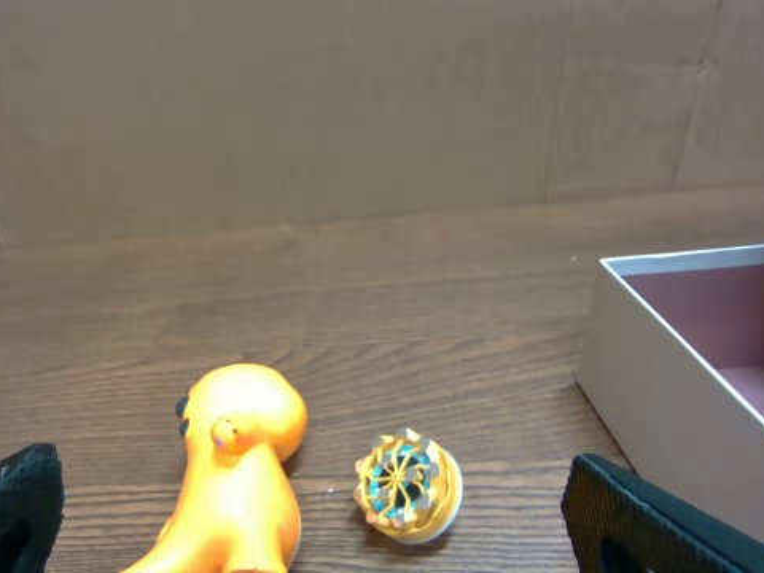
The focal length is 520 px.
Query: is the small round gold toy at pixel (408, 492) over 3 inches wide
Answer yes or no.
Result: no
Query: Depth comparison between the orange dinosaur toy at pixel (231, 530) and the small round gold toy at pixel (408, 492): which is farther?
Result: small round gold toy
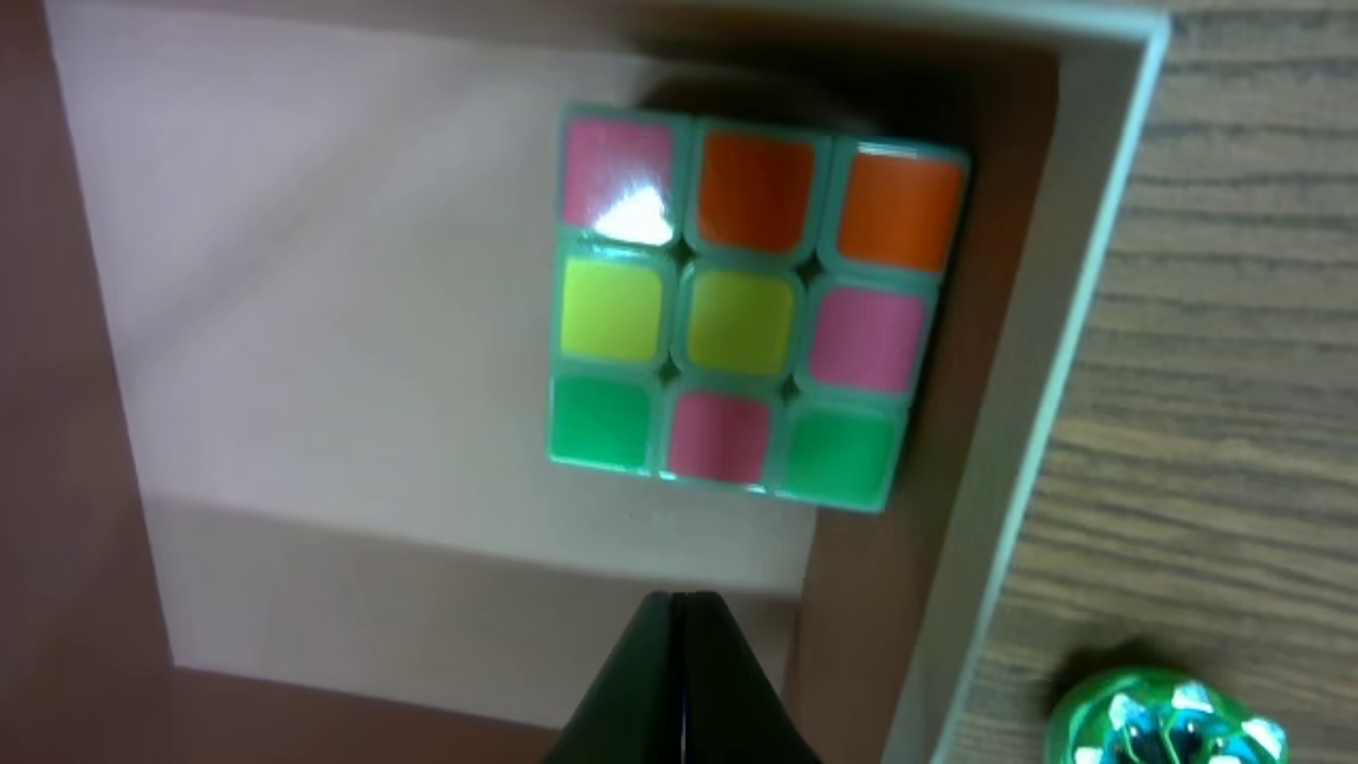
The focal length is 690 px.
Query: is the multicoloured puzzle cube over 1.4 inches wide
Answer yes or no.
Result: yes
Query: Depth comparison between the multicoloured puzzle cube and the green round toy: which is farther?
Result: green round toy
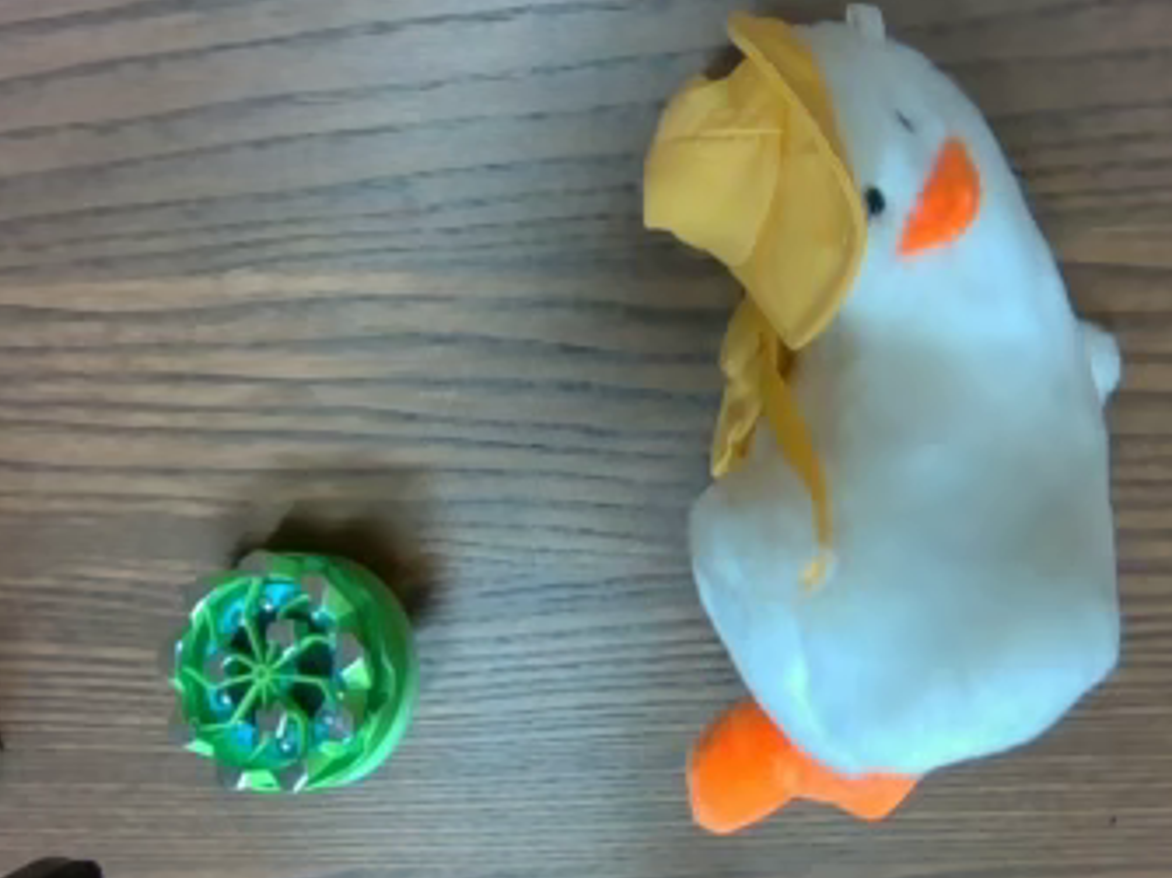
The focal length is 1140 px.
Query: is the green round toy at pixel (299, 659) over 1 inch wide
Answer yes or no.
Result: yes
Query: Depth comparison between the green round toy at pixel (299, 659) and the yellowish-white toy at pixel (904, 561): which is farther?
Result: green round toy
